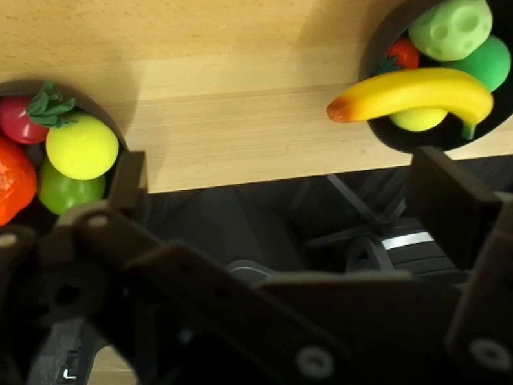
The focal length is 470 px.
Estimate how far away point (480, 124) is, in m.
0.478
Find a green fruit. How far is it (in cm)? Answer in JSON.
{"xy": [70, 189], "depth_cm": 43.9}
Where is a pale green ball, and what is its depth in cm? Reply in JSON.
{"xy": [451, 25], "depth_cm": 40.3}
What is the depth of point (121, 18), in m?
0.404
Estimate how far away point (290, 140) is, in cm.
48.8
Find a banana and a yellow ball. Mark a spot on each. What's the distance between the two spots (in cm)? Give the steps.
Banana: pixel (416, 93), depth ≈ 40.8 cm
Yellow ball: pixel (418, 121), depth ≈ 45.5 cm
Gap across the image ≈ 3.0 cm
Depth gap = 45.5 - 40.8 = 4.7 cm
Straight-line distance = √(gap across the image² + depth gap²) = √(3.0² + 4.7²) = 5.6 cm
